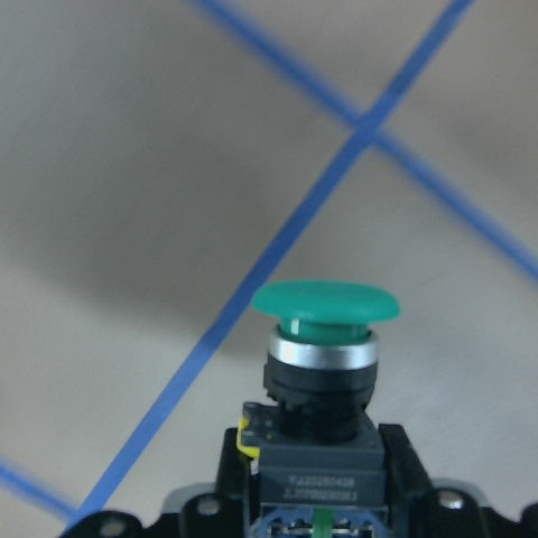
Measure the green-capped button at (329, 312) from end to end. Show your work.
Real size ≈ 3.9 cm
Endpoints: (262, 312), (398, 312)
Apparent size = 398 - 262 = 136 px
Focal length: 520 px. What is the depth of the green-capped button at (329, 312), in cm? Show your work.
Distance = focal length · real size / apparent size = 520 · 3.9 / 136 = 14.9 cm
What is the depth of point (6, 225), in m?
0.247
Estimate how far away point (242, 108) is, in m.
0.253
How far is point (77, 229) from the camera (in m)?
0.251
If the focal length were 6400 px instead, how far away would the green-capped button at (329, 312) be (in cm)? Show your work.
Distance = focal length · real size / apparent size = 6400 · 3.9 / 136 = 183.5 cm
